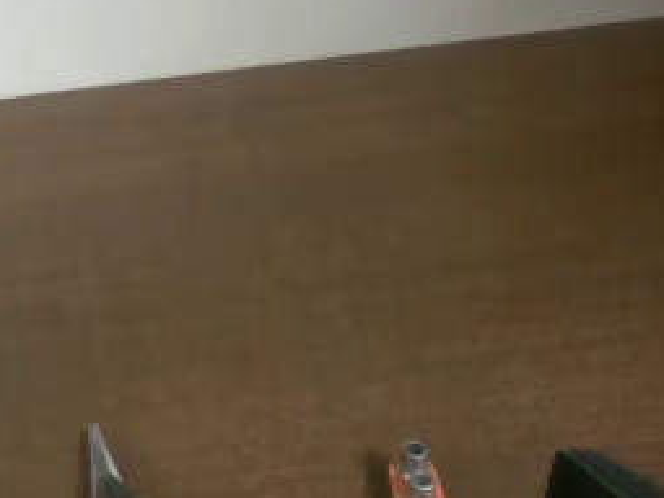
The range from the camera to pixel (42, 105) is 58 cm.
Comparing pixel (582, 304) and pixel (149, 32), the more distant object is pixel (149, 32).
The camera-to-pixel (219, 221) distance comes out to 46 cm.
